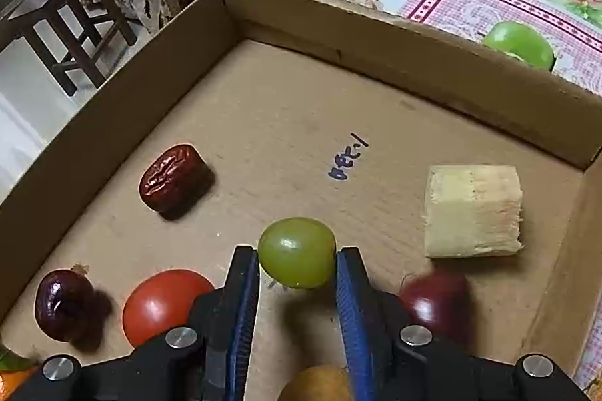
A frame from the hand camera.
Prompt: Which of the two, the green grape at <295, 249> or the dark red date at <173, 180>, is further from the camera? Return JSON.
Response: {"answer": "dark red date"}

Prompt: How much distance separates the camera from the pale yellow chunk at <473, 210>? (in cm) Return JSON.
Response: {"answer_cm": 11.6}

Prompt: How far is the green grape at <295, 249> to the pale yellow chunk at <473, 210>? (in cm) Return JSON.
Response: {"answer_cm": 5.5}

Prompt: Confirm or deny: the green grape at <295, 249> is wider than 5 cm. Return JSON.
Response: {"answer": false}

